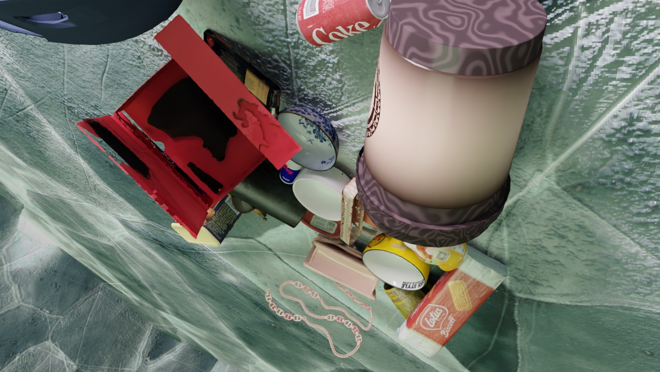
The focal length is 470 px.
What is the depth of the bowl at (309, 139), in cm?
69.3
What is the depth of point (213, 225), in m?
1.013
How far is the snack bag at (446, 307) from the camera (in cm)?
79.9
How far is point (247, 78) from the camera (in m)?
0.649
